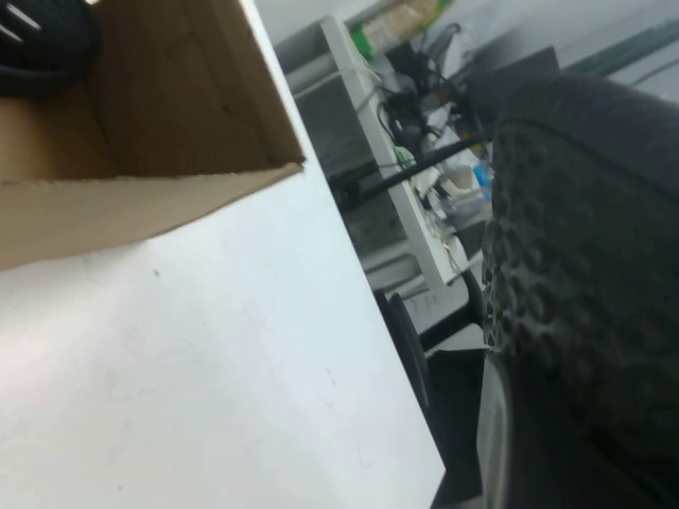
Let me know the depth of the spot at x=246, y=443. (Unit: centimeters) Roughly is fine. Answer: 45 cm
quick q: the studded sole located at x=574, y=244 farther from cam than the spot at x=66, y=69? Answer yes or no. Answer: no
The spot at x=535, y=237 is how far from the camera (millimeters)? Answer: 113 mm
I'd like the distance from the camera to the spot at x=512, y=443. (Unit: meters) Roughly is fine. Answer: 0.08 m
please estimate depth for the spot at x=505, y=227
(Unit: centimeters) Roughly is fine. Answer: 13 cm
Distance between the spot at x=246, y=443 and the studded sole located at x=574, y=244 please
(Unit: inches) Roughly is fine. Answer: 15 in
